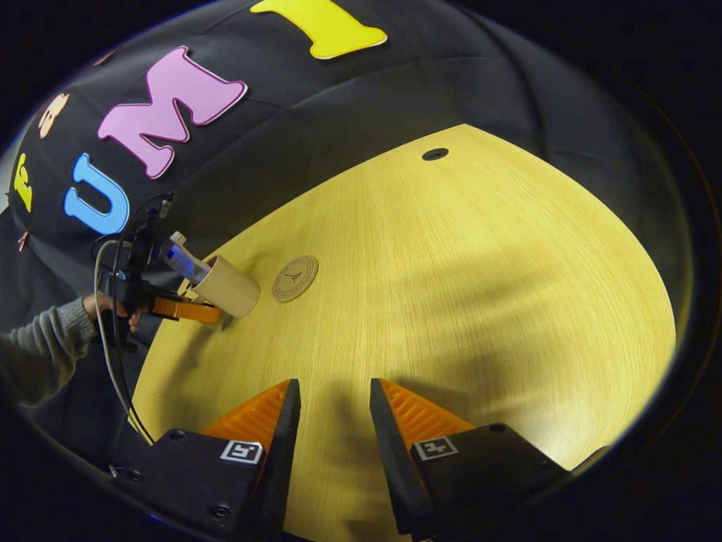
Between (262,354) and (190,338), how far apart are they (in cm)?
28.0

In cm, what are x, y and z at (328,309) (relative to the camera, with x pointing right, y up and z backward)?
(-3.7, -5.0, -27.4)

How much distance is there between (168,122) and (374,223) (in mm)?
531

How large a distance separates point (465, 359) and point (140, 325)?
1392mm

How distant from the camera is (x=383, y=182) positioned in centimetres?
42.0

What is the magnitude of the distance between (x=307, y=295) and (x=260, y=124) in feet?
1.425

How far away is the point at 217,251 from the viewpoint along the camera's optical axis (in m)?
0.683

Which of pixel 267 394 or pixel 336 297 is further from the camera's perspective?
pixel 336 297

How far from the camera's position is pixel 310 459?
147 mm

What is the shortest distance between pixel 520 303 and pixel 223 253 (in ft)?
2.350

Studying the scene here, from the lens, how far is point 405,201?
344 millimetres

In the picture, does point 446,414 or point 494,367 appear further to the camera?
point 494,367

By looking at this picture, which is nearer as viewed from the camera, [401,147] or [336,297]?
[336,297]

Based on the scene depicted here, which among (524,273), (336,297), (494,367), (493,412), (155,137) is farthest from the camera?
(155,137)

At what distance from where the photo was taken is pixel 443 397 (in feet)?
0.487

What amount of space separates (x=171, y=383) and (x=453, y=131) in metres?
0.883

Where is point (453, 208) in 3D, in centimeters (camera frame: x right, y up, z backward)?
(11.8, 8.7, -28.1)

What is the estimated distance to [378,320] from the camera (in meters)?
0.228

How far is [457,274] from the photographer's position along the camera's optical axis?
218 millimetres

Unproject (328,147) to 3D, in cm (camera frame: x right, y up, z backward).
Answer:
(-6.5, 32.5, -49.6)

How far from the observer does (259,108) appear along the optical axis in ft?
1.215

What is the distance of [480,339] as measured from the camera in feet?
0.543

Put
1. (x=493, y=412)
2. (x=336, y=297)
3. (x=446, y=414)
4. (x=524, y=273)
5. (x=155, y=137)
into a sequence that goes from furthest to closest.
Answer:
(x=155, y=137)
(x=336, y=297)
(x=524, y=273)
(x=493, y=412)
(x=446, y=414)
